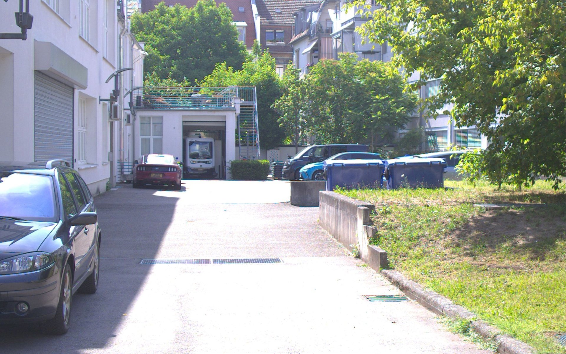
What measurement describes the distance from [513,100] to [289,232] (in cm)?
527

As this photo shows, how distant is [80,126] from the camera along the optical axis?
87.4ft

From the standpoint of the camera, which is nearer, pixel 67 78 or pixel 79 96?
pixel 67 78

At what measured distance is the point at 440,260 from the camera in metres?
13.1

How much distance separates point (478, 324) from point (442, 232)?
526 cm

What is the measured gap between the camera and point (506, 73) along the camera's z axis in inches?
617

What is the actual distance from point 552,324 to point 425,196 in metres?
9.39

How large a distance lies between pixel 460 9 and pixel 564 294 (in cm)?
737

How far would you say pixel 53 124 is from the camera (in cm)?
2204

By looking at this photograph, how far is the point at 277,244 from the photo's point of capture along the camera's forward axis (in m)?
17.2

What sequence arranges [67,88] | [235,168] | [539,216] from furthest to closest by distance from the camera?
[235,168] > [67,88] > [539,216]

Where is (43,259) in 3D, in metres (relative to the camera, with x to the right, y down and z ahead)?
(-1.88, 0.67, 7.96)

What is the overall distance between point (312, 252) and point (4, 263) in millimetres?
8661

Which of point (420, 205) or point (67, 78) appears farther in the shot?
point (67, 78)

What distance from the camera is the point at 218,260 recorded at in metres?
15.1

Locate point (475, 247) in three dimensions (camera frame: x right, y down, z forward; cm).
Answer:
(257, 97, 1333)

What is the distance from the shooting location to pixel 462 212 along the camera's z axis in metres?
14.7

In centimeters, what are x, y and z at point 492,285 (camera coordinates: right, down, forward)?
(228, 120, 1092)

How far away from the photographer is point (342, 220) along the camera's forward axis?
1825 cm

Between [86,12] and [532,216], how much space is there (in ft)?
55.1

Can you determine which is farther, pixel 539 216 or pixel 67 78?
pixel 67 78

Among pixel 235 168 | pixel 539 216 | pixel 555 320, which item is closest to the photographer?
pixel 555 320

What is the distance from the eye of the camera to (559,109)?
14.8 m
